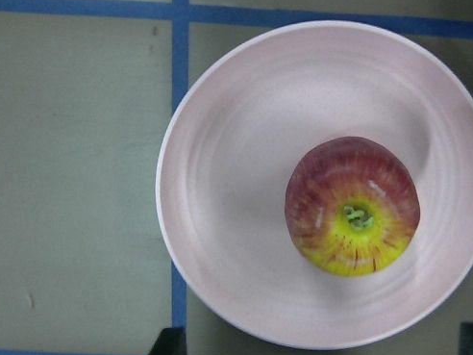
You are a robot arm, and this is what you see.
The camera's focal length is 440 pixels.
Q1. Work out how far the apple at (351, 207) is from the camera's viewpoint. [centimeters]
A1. roughly 21.9 centimeters

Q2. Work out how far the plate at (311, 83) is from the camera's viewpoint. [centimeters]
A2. roughly 26.6 centimeters

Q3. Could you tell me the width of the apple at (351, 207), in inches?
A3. roughly 2.7 inches

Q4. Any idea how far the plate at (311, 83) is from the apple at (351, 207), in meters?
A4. roughly 0.087 meters

